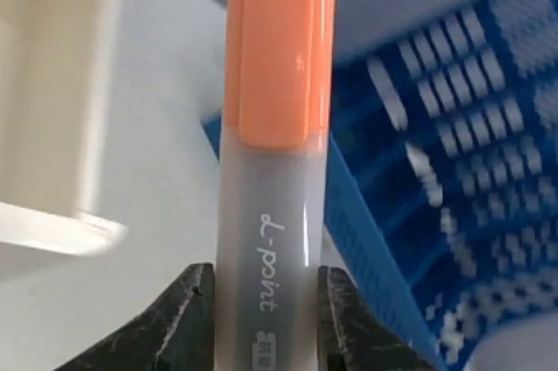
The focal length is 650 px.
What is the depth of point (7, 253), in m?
0.23
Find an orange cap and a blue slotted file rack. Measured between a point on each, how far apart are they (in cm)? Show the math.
Orange cap: pixel (276, 136), depth ~ 13.2 cm
Blue slotted file rack: pixel (519, 169), depth ~ 68.3 cm
Offset across the image ~ 24.5 cm
Depth offset = 68.3 - 13.2 = 55.1 cm
Distance = sqrt(offset across the image**2 + depth offset**2) = sqrt(24.5**2 + 55.1**2) = 60.3 cm
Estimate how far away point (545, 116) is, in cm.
65.4
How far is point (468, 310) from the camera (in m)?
0.73
